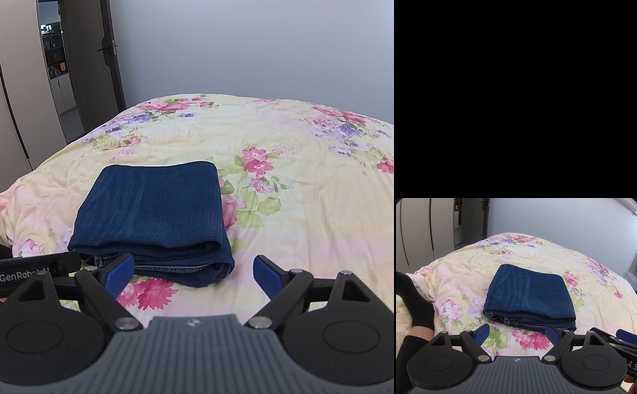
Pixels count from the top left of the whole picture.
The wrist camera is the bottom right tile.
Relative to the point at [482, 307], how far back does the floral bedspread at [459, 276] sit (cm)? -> About 5.6 cm.
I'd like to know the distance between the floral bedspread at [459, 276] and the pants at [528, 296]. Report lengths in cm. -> Estimated: 26.3 cm.
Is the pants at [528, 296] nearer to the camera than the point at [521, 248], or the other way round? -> It's the pants at [528, 296].
